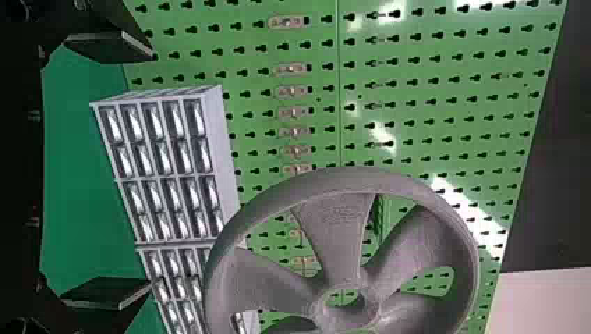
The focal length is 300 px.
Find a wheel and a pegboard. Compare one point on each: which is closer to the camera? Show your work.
Wheel: pixel (265, 283), depth ≈ 31.6 cm
Pegboard: pixel (424, 77), depth ≈ 70.0 cm
Depths: 31.6 < 70.0
Closer to the camera: wheel
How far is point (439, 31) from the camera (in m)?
0.663
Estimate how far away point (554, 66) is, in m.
0.755
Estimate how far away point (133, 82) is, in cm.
70.3
